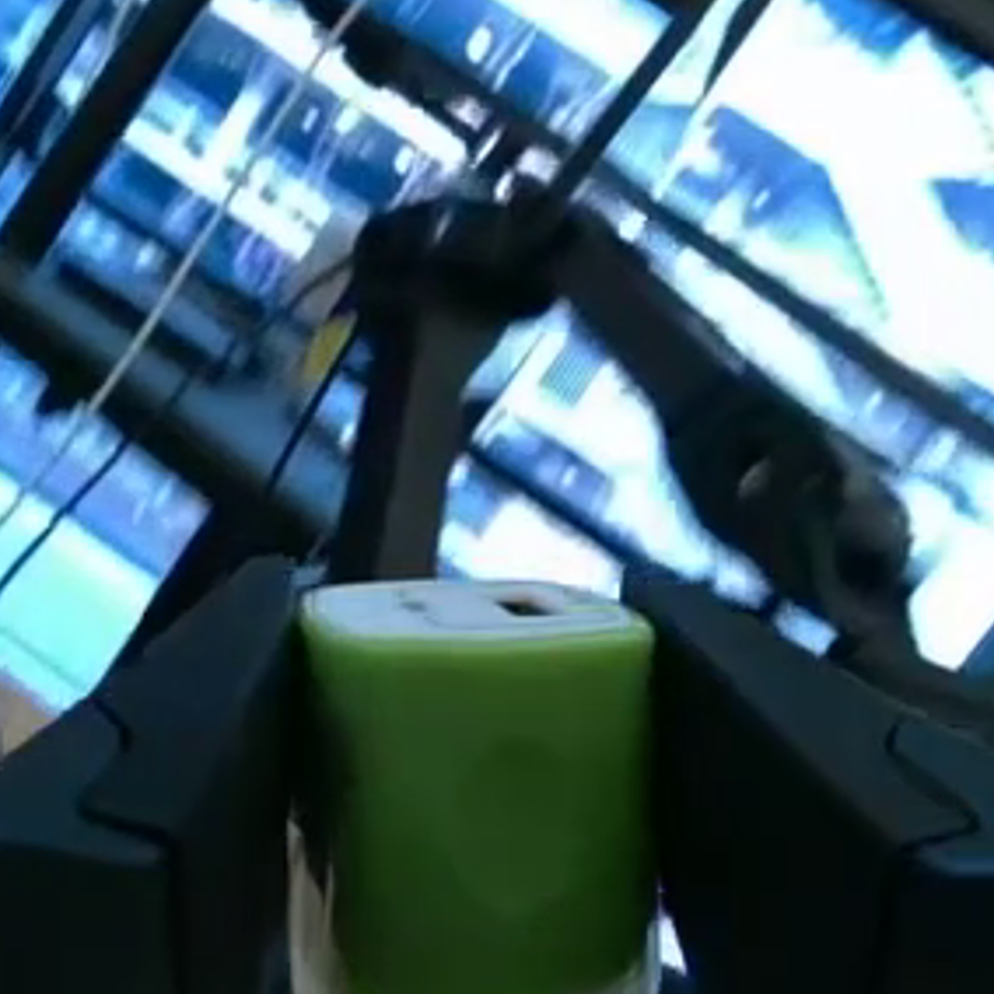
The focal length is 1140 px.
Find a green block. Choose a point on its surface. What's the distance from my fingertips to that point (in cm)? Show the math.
Where the fingertips would meet: at (455, 611), depth ≈ 11.0 cm
Green block: at (477, 691), depth ≈ 8.5 cm
Ahead = object depth − fingertip depth = 8.5 − 11.0 = -2.5 cm
Right of the fingertips ≈ -0.1 cm
Down from the fingertips ≈ 0.2 cm
Total distance = √(ahead² + right² + down²) = √((-2.5)² + (-0.1)² + 0.2²) = 2.5 cm
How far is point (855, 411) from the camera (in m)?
3.161
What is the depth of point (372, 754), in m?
0.085
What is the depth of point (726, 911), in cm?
7.8
